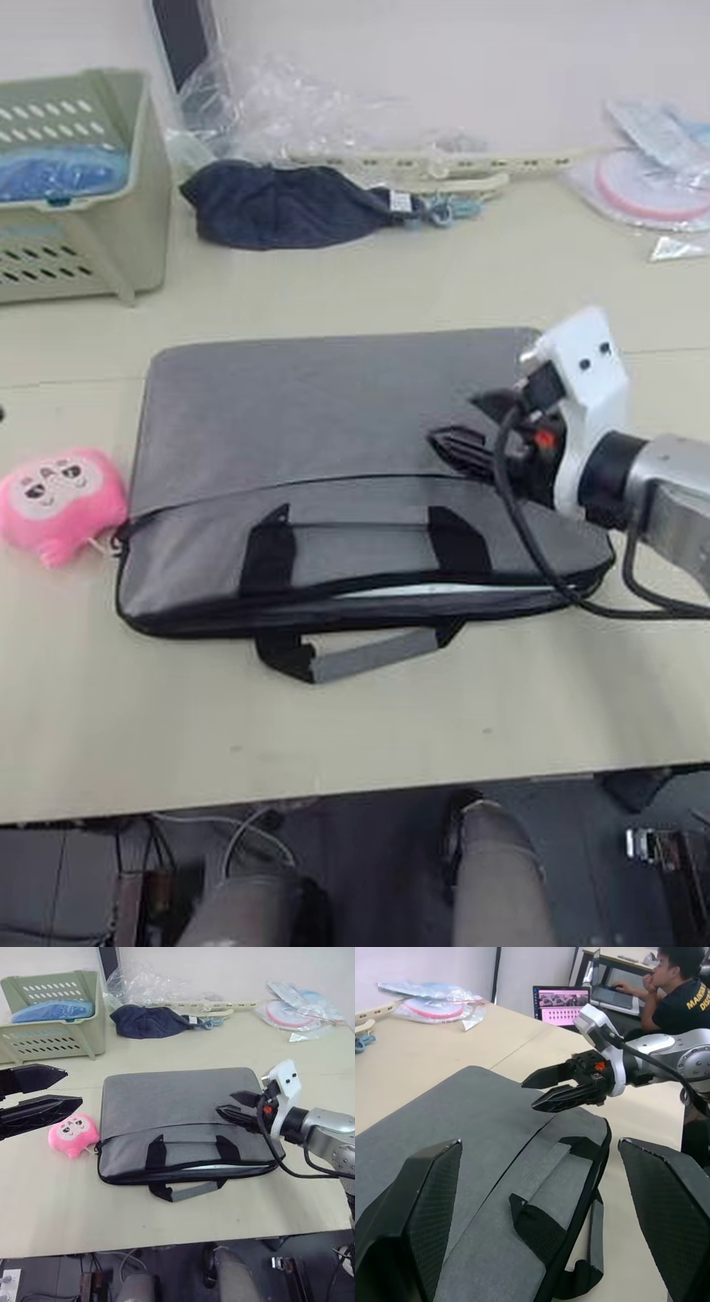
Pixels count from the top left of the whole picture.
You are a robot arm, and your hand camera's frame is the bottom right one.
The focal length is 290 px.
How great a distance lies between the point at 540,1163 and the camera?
352 millimetres

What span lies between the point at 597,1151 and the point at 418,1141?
0.231 meters

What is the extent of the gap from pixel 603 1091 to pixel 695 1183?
11.76 inches

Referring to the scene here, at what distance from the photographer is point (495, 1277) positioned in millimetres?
248

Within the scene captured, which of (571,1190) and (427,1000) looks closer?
(571,1190)

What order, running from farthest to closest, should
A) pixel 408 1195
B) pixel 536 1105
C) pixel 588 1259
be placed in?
pixel 536 1105 > pixel 588 1259 > pixel 408 1195

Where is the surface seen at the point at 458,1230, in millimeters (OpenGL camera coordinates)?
(-72, -102, -274)

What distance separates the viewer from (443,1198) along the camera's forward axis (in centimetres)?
7.7

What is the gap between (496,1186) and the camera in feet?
1.044

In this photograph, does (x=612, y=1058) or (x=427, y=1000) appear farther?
(x=427, y=1000)

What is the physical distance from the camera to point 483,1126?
1.293 feet

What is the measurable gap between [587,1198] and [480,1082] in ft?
0.856

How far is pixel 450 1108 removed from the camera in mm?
417

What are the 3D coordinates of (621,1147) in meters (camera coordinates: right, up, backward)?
(0.032, -0.008, -0.106)

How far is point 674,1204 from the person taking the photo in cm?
6.8

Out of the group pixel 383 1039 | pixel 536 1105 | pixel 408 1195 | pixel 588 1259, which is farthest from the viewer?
pixel 383 1039

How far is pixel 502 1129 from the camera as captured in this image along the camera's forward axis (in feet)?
1.288

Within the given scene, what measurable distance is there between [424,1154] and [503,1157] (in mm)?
277

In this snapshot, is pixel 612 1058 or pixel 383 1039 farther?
pixel 383 1039

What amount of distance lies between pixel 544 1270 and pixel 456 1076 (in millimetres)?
338

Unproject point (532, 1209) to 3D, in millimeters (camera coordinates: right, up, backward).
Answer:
(-1, -88, -300)

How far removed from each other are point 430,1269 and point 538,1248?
0.223 meters

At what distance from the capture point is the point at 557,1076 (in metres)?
0.399
